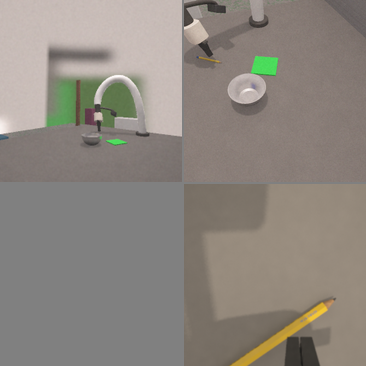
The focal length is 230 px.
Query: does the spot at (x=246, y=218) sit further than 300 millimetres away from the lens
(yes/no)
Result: No
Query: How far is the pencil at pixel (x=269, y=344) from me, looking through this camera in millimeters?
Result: Approximately 157 millimetres
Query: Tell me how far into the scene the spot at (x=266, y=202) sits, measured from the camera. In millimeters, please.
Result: Approximately 132 millimetres
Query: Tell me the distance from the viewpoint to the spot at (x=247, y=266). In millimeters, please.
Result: Approximately 141 millimetres
